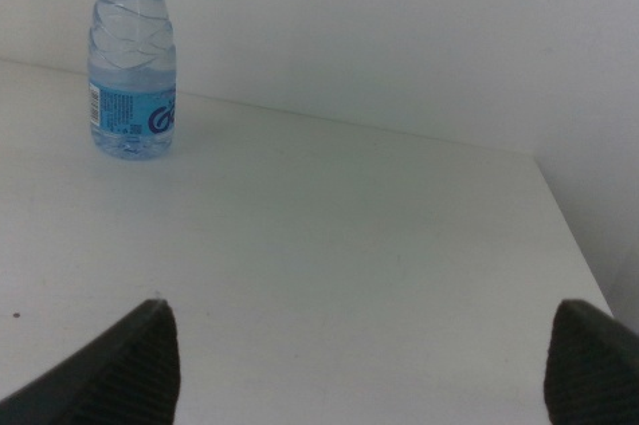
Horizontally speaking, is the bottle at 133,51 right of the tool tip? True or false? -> false
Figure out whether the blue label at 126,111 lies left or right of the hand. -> left
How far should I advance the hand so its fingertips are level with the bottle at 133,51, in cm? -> 36.6 centimeters
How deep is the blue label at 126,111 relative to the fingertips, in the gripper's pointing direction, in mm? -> 370 millimeters
